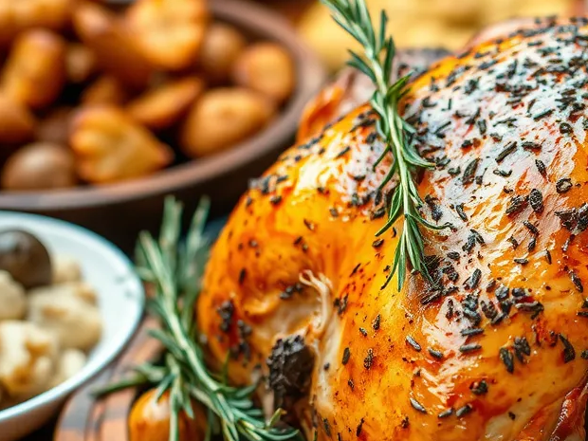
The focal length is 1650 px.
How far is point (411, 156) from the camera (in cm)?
61.4
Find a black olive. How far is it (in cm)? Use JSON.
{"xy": [17, 257], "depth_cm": 72.5}
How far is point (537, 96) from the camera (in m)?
0.629
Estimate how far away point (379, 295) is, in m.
0.603
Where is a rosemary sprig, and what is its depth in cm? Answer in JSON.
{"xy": [204, 387], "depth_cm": 66.6}
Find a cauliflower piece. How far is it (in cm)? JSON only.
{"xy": [24, 358], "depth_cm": 68.6}
